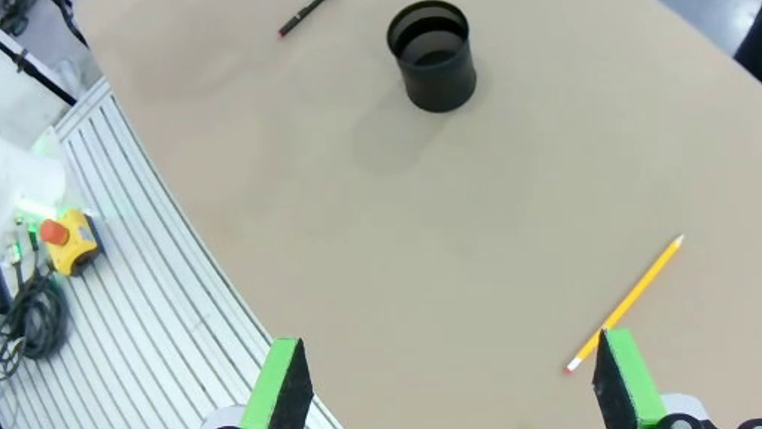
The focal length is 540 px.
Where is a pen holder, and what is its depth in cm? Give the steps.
Position in the image: (429, 37)
Opposite edges: (423, 2), (439, 110)
Size in pixels = √((439 - 423)² + (110 - 2)²) = 109 px
Actual size ≈ 11.7 cm
Distance from the camera = focal length × actual size / size in pixels = 540 × 11.7 / 109 = 58.0 cm
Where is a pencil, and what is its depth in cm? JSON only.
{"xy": [670, 250], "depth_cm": 51.4}
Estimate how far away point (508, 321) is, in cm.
51.9
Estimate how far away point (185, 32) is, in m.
0.688
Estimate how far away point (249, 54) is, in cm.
65.8
